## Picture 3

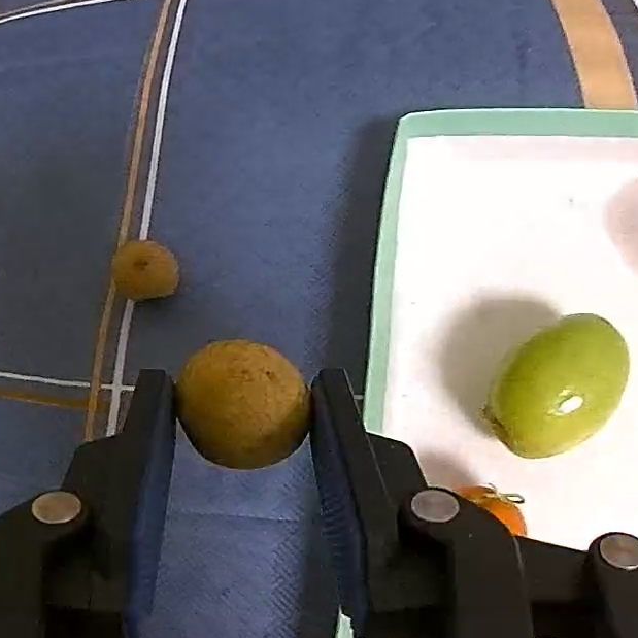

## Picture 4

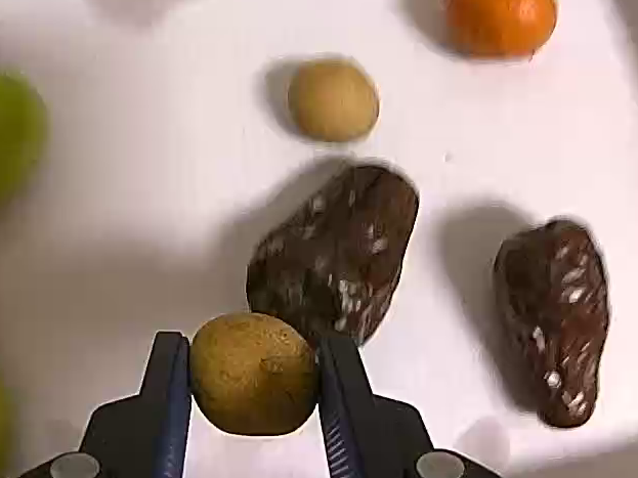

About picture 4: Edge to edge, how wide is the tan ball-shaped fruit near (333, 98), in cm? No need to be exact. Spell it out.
Three centimetres
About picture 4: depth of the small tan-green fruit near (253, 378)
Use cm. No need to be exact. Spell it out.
Eleven centimetres
